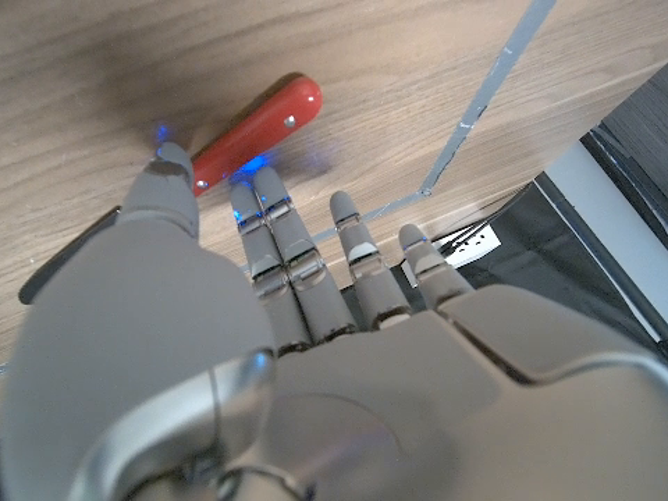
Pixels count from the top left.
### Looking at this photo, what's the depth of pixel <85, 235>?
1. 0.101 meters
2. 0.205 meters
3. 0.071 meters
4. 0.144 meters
4

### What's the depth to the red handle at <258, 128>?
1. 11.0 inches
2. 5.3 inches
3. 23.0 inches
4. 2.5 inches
2

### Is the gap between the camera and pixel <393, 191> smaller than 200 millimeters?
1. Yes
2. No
2

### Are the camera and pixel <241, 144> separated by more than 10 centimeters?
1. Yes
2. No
1

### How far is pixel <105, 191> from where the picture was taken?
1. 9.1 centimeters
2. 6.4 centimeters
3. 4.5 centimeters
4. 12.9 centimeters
4

